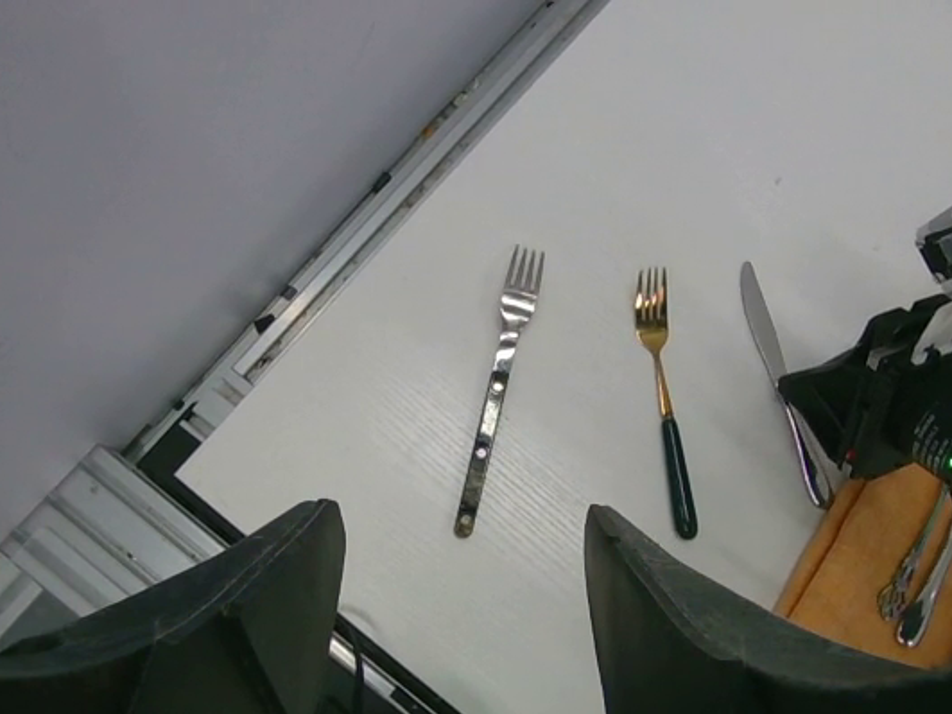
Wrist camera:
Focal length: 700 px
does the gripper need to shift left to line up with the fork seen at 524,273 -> Nope
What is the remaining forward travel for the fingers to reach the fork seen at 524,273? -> 32.8 centimeters
